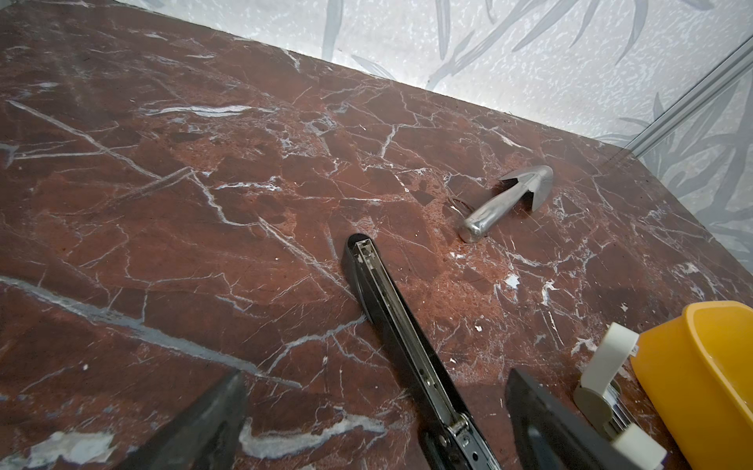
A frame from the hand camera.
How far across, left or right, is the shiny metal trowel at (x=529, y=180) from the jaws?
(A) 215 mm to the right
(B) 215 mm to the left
(A) 215 mm to the right
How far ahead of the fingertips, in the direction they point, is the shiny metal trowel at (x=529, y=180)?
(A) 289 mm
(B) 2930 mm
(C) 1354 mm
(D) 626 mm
(A) 289 mm
